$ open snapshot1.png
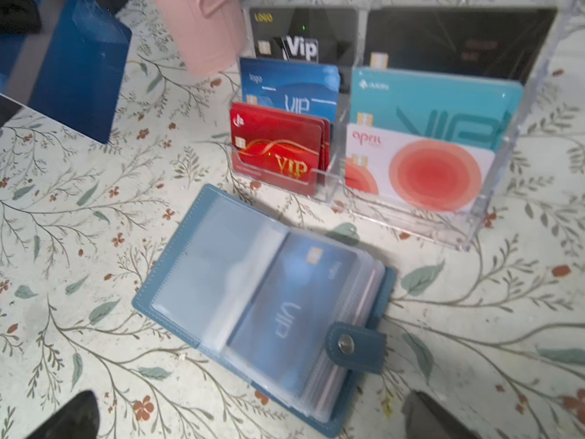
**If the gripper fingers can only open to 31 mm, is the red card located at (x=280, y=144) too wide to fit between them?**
Yes.

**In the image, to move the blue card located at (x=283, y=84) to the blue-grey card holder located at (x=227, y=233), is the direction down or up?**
down

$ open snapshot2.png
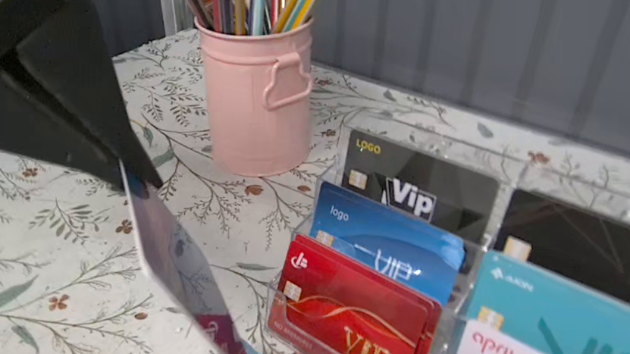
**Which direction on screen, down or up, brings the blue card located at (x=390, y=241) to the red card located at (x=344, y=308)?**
down

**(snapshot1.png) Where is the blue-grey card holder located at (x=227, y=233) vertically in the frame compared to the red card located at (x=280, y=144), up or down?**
down

